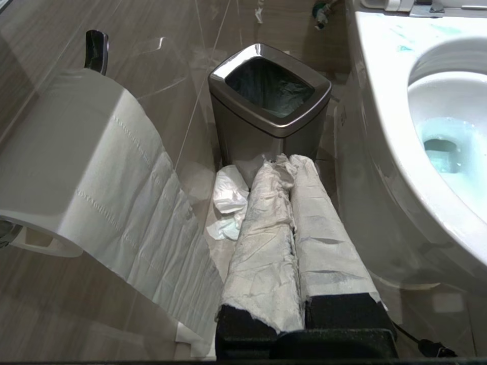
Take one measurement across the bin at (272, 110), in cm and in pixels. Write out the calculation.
Physical size ≈ 25.8 cm
Opposite edges: (215, 122), (328, 100)
Apparent size = √((328 - 215)² + (122 - 100)²) = 115 px
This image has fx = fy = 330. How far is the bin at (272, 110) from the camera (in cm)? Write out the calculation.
Distance from the camera = focal length × physical size / apparent size = 330 × 25.8 / 115 = 74.0 cm
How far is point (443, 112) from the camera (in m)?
0.643
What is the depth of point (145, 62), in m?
0.444
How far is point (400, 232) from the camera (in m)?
0.474
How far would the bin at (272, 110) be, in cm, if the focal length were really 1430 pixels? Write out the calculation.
Distance from the camera = focal length × physical size / apparent size = 1430 × 25.8 / 115 = 320.8 cm
